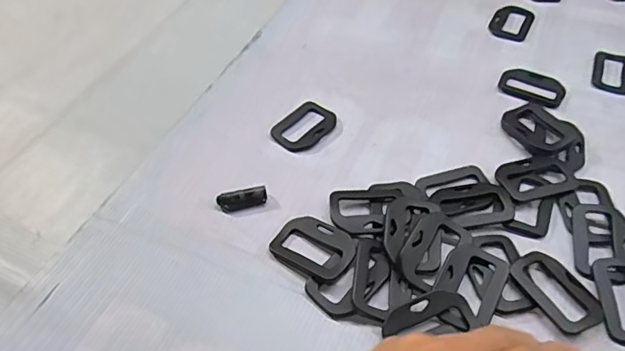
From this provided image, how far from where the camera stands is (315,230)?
386 mm

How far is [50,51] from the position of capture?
1.799 ft

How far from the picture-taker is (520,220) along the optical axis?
15.59 inches

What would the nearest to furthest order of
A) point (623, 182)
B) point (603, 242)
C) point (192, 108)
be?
point (603, 242), point (623, 182), point (192, 108)

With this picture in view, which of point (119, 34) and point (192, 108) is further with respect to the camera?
point (119, 34)

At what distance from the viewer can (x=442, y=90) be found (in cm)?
50.1

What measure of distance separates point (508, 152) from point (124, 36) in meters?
0.418

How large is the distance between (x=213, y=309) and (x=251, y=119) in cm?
18.9

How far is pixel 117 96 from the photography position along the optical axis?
50.2 cm

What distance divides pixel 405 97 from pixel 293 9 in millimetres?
205

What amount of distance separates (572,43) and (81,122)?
1.668ft

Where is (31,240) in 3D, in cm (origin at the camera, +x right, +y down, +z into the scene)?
(-21.7, 5.0, 39.4)

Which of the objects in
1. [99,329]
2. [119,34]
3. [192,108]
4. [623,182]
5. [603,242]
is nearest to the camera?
[99,329]

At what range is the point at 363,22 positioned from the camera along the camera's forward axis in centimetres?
58.5

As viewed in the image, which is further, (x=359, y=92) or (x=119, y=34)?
(x=119, y=34)

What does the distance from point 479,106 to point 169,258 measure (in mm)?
312

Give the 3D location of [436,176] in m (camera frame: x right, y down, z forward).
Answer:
(0.101, 0.001, 0.417)

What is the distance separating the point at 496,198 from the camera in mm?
402

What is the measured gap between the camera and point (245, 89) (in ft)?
1.662

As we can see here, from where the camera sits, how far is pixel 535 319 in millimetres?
343

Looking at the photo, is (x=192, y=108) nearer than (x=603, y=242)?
No

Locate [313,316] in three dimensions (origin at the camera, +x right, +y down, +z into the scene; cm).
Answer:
(0.1, 9.5, 34.2)

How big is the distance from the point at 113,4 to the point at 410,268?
1.523 ft
